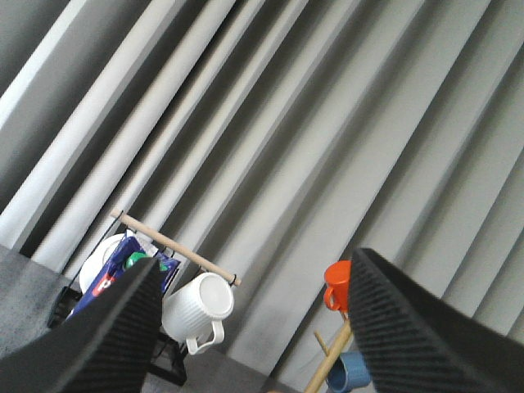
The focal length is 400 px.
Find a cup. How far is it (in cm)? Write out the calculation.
Location: (195, 310)
Endpoints: (170, 337), (232, 292)
Apparent size = √((232 - 170)² + (337 - 292)²) = 77 px
True size ≈ 11.7 cm
Depth = focal length × true size / apparent size = 400 × 11.7 / 77 = 60.8 cm
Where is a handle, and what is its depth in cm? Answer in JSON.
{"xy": [193, 348], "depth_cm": 61.9}
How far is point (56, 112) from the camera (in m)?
0.740
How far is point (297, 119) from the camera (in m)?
0.892
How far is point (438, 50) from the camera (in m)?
0.940
